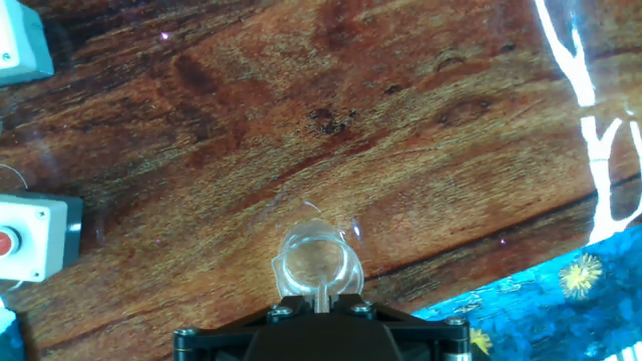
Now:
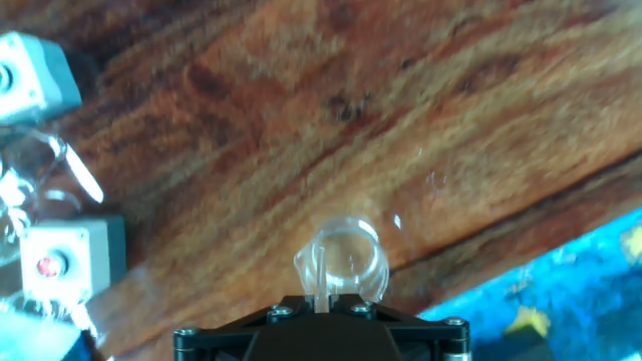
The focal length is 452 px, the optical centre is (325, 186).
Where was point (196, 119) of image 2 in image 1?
[177, 110]
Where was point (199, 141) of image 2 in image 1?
[176, 133]
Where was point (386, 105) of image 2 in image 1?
[369, 125]
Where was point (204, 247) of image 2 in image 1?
[166, 241]
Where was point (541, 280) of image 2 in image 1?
[488, 304]
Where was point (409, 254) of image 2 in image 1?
[373, 267]
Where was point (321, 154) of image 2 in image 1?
[301, 162]
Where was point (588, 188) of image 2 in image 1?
[538, 225]
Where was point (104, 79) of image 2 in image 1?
[83, 55]
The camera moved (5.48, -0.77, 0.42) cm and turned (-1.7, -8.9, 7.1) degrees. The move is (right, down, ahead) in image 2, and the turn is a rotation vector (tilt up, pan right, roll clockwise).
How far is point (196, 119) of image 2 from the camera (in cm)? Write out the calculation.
In image 1: (177, 110)
Lens distortion: small
With the camera's turn undone = (177, 110) rotated by (1.7, 8.9, -7.1) degrees = (242, 113)
Disparity in x = 242 - 196 = 46 px
Pixels from centre = 242 - 325 = -83 px
Depth = (focal length · move right - pixels from centre · move ahead) / disparity = (452 · 5.48 - (-83) · 0.42) / 46 = (2476.96 - (-34.86)) / 46 = 2511.82 / 46 = 54.6 cm
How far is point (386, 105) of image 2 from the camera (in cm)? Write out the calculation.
In image 1: (369, 125)
Lens distortion: small
With the camera's turn undone = (369, 125) rotated by (1.7, 8.9, -7.1) degrees = (433, 100)
Disparity in x = 433 - 386 = 47 px
Pixels from centre = 433 - 325 = 108 px
Depth = (focal length · move right - pixels from centre · move ahead) / disparity = (452 · 5.48 - 108 · 0.42) / 47 = (2476.96 - 45.36) / 47 = 2431.6 / 47 = 51.7 cm
